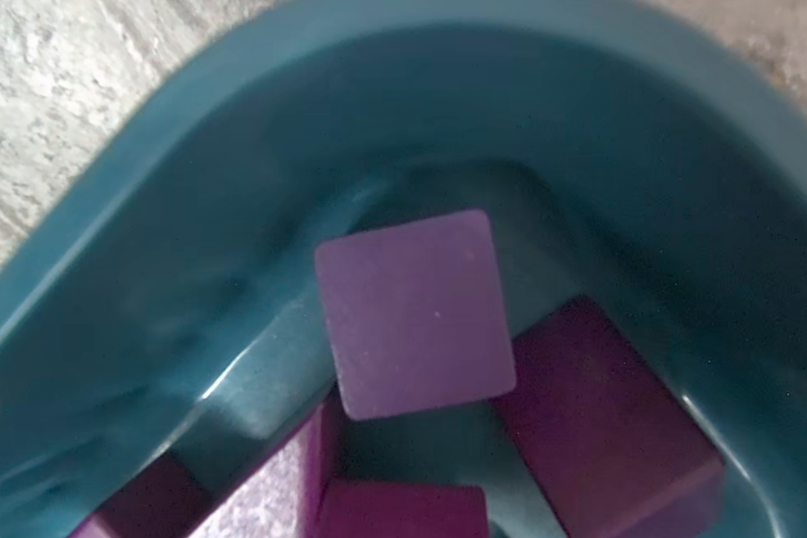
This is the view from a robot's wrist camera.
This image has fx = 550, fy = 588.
To grasp the purple block at (410, 282), the gripper must open about 3 centimeters.
The purple block at (410, 282) appears at a camera distance of 9 centimeters.
